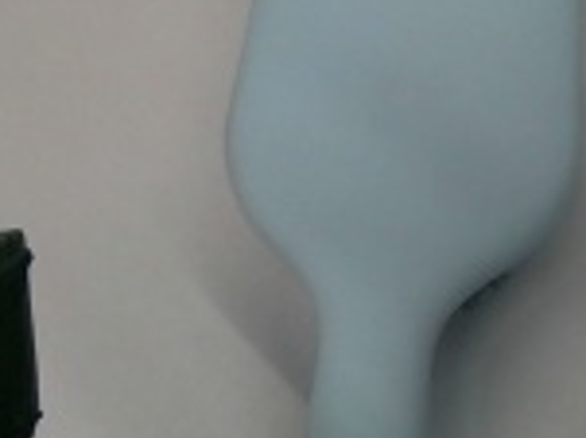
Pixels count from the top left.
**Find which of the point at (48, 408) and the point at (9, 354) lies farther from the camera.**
the point at (48, 408)

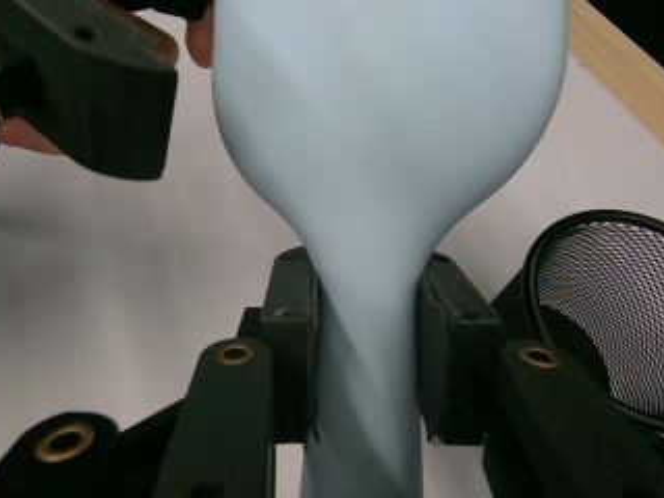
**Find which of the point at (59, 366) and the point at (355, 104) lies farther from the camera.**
the point at (59, 366)

